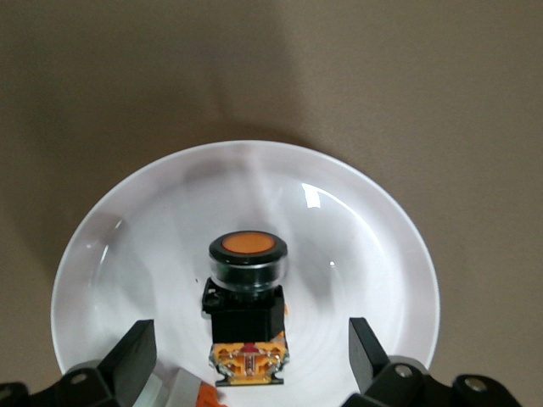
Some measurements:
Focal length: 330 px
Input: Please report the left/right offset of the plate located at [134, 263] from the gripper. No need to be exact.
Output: 0.06m to the left
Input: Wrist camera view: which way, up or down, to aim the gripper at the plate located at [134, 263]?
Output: Up
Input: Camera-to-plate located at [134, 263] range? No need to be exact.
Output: ~0.16m
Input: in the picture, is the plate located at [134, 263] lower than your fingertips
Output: No
